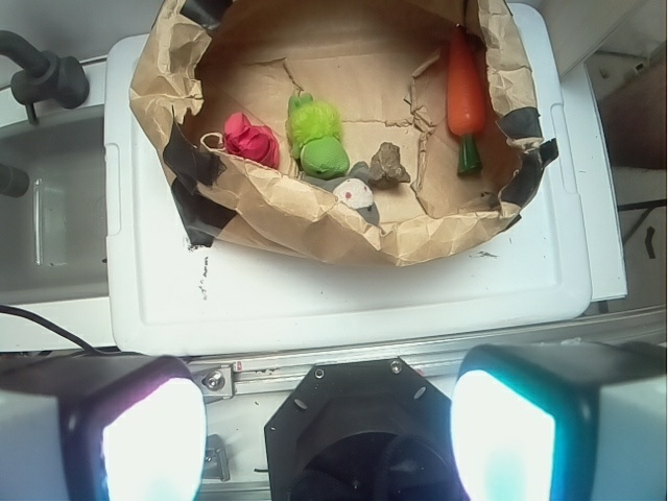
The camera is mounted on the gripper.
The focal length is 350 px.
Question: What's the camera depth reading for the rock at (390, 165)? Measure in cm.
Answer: 26.6 cm

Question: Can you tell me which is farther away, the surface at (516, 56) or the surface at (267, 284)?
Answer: the surface at (267, 284)

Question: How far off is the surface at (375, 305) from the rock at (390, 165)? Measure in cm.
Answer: 11.4 cm

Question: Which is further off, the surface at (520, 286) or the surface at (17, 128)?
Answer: the surface at (17, 128)

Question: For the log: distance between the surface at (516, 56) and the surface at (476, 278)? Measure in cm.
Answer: 16.6 cm

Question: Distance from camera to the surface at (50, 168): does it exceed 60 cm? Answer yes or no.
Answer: no

